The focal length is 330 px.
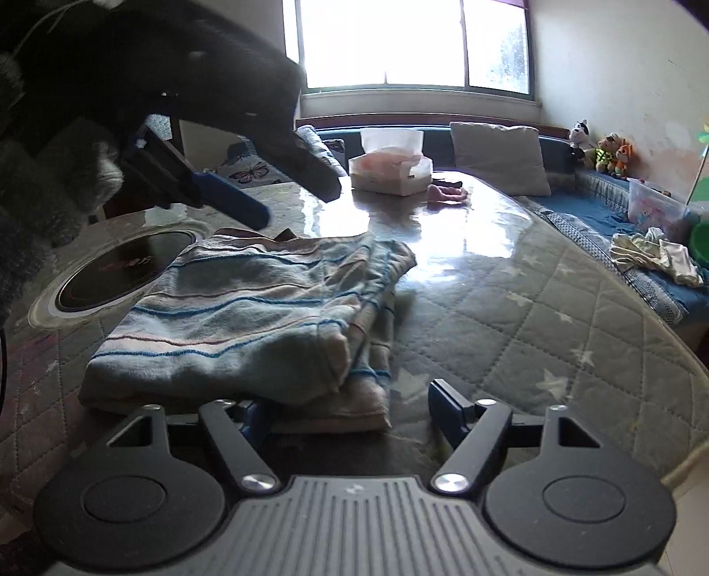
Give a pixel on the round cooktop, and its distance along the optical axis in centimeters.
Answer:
[119, 270], 36.9 centimeters

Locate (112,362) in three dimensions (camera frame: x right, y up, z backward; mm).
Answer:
(-143, -33, -153)

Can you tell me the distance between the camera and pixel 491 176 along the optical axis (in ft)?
5.59

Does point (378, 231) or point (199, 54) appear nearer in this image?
point (199, 54)

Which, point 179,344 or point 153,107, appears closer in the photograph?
point 153,107

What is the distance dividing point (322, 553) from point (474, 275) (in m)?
0.27

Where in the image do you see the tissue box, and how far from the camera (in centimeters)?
(390, 170), 48.8 centimeters

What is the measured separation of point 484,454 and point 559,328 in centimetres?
18.5

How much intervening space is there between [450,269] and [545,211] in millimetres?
1452

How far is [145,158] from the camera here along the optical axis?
126 mm

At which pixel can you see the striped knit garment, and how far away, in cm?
(248,319), 18.9 cm

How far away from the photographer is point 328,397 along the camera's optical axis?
0.505 feet

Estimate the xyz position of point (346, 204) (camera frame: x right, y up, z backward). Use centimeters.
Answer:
(-1.1, 15.3, -48.0)

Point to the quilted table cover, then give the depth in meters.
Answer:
(531, 319), 0.217 meters

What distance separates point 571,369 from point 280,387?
172 millimetres

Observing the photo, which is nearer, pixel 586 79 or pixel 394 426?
pixel 394 426

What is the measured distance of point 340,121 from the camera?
2023mm

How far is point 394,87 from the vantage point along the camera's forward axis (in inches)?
88.89

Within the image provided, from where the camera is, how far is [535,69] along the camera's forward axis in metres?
2.05

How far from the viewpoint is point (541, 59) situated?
1911mm

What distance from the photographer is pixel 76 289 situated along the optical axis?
1.112 feet
